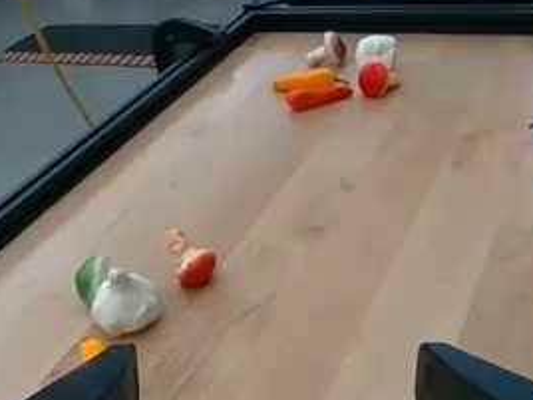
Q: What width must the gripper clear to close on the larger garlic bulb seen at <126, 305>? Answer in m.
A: ~0.034m.
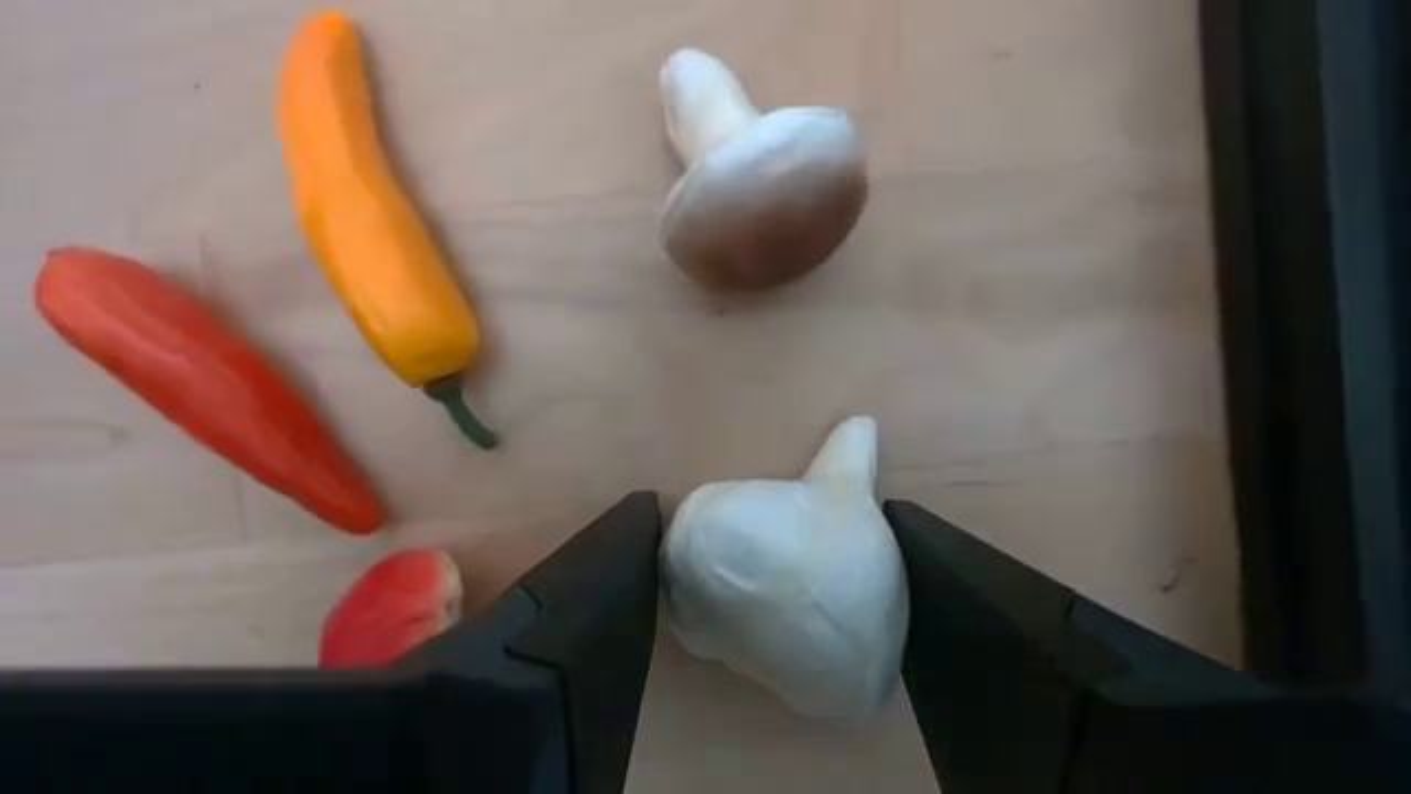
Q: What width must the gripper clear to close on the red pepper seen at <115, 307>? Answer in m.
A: ~0.014m.
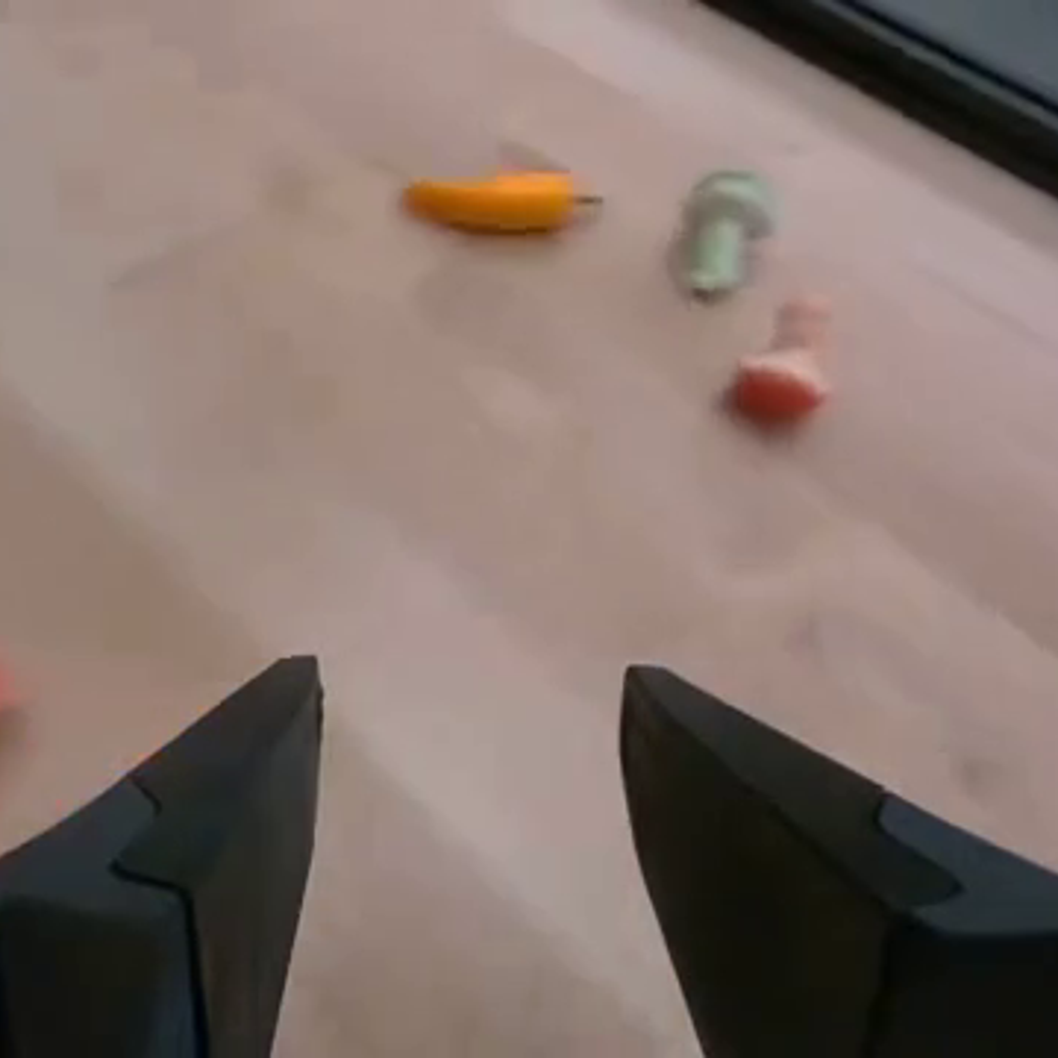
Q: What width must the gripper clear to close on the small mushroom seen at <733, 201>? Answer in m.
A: ~0.023m.
